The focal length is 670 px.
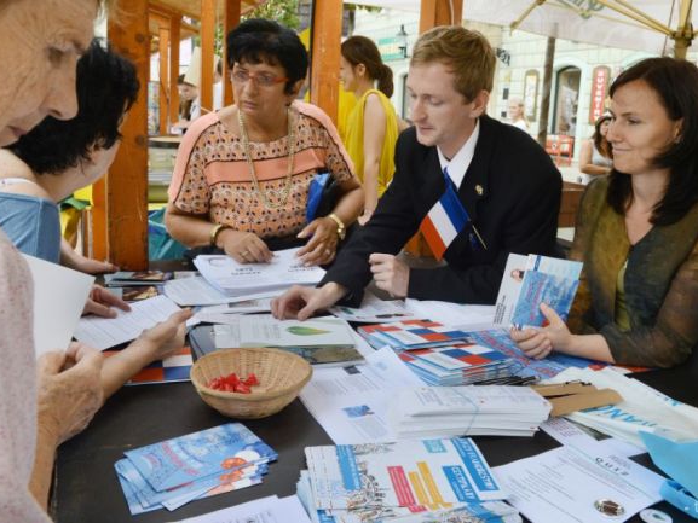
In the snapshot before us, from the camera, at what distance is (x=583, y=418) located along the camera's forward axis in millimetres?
1312

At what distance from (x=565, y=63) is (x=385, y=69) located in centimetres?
1050

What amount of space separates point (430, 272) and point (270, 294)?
19.7 inches

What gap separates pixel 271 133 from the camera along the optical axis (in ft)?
8.57

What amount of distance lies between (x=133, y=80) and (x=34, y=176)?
36cm

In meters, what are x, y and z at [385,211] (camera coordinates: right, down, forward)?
(0.13, -0.18, 2.38)

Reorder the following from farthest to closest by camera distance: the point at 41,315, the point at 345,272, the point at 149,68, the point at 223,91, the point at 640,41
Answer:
the point at 223,91 > the point at 640,41 > the point at 149,68 > the point at 345,272 > the point at 41,315

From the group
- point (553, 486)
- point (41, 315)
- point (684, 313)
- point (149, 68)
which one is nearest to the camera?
point (553, 486)

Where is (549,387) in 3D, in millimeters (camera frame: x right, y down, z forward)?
(428, 268, 1411)

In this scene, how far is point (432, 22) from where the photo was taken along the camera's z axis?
3385mm

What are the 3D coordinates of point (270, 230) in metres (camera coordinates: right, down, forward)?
(-0.30, -0.12, 2.56)

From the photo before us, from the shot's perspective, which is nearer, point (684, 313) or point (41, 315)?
point (41, 315)

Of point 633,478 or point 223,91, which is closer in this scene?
point 633,478

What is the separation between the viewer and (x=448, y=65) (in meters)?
2.06

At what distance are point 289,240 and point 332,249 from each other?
8.1 inches

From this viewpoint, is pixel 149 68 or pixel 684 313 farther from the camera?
pixel 149 68

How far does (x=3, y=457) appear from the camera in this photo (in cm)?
57

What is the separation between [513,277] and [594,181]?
22.1 inches

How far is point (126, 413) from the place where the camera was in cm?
129

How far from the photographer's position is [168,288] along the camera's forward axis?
210 cm

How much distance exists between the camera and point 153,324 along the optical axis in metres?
1.76

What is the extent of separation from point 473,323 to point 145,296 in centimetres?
98

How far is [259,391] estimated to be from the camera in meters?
1.26
